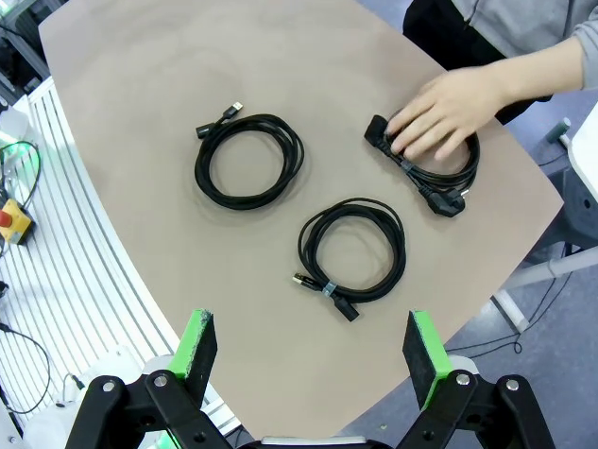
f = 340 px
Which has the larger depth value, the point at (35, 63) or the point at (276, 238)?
The point at (35, 63)
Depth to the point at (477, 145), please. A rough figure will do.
46cm
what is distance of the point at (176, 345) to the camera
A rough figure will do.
55cm
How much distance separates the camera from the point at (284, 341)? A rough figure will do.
41cm
